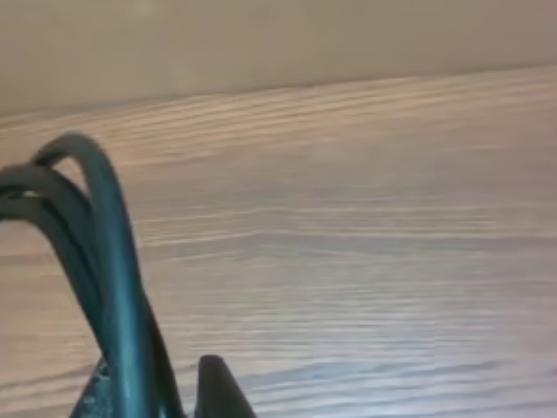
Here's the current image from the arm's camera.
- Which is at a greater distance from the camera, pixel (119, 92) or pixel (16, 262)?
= pixel (119, 92)
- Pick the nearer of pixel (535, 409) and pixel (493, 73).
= pixel (535, 409)
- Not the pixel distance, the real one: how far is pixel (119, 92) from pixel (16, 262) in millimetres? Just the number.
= 188
